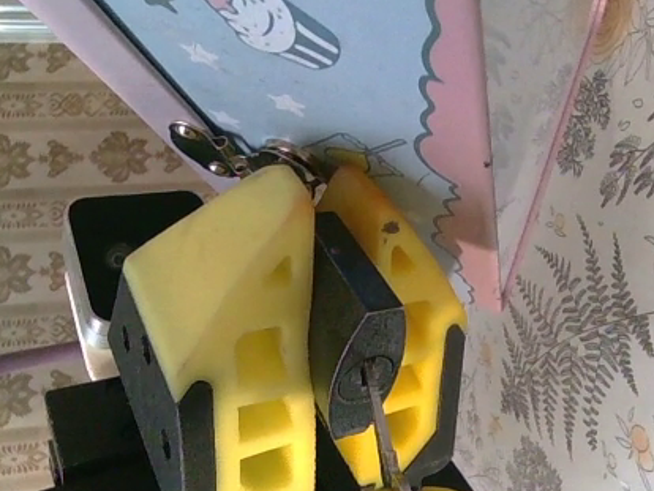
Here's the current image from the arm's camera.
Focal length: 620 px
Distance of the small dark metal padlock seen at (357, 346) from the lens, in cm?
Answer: about 10 cm
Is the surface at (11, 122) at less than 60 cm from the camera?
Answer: no
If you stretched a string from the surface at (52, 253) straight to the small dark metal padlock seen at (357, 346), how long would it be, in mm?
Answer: about 741 mm
